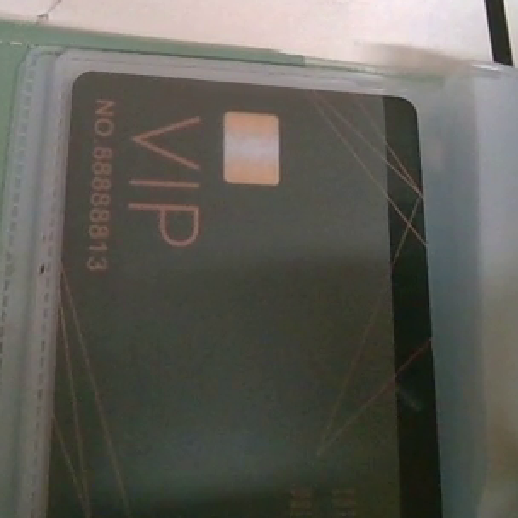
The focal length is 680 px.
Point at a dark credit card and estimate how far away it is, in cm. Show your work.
Location: (244, 447)
Edge pixels: (58, 332), (428, 332)
Size in pixels = 428 − 58 = 370 px
True size ≈ 5.4 cm
Distance from the camera = focal length × true size / size in pixels = 680 × 5.4 / 370 = 9.9 cm
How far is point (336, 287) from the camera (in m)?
0.099
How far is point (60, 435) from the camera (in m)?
0.086
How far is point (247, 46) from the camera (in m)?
0.116
